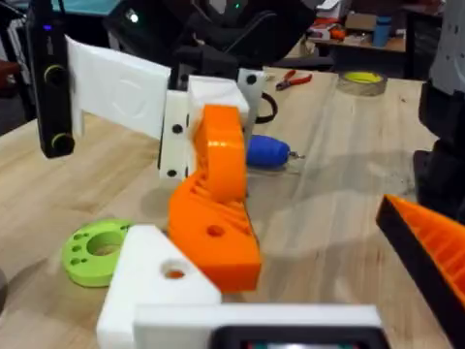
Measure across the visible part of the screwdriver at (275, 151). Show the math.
Physical span ≈ 4.1 cm
Endpoints: (273, 167), (277, 140)
Span in the image = √((277 − 273)² + (167 − 140)²) = 27 px
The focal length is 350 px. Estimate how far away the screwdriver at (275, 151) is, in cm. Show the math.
Distance = focal length × physical span ÷ span in the image = 350 × 4.1 ÷ 27 = 53.1 cm
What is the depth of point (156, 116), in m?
0.269
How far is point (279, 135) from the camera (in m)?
0.627
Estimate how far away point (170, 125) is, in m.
0.251
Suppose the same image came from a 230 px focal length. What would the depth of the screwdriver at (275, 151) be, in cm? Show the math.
Distance = focal length × physical span ÷ span in the image = 230 × 4.1 ÷ 27 = 34.9 cm
